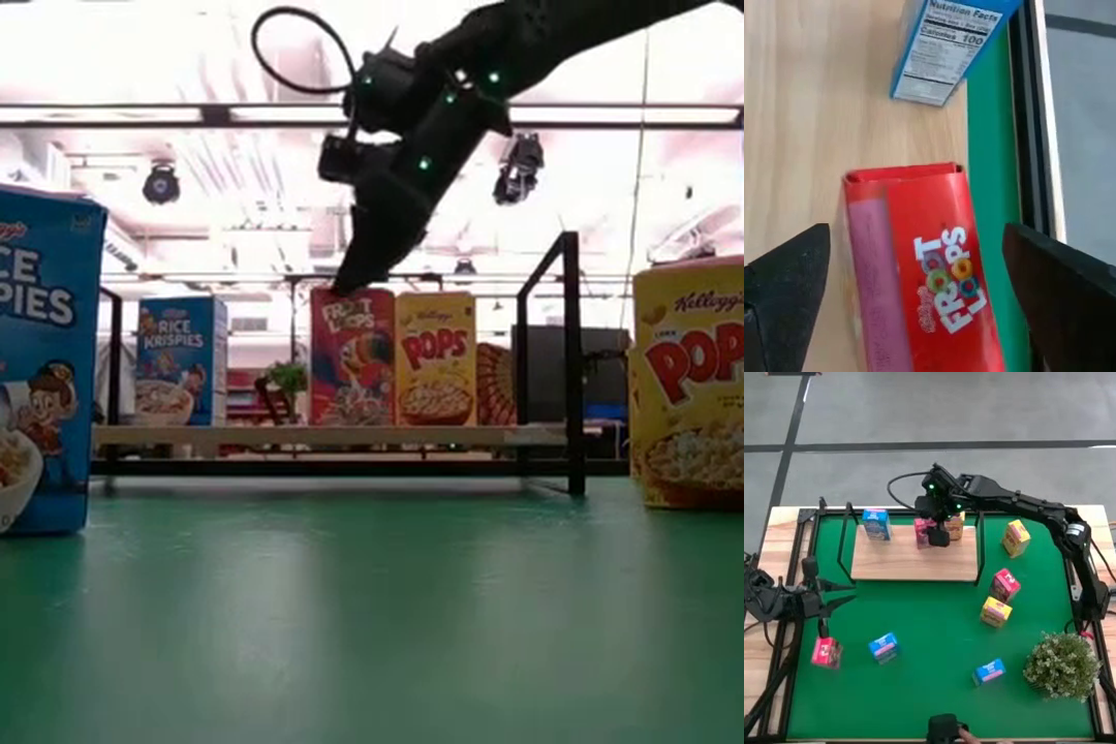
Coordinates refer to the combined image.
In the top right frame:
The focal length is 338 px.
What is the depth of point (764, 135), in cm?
22.8
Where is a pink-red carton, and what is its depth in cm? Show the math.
Location: (910, 260)
Edge pixels: (856, 280), (981, 263)
Size in the image = √((981 - 856)² + (280 - 263)²) = 126 px
Real size ≈ 4.0 cm
Distance from the camera = focal length · real size / size in the image = 338 · 4.0 / 126 = 10.7 cm
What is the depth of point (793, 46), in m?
0.25
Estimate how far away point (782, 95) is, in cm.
23.7
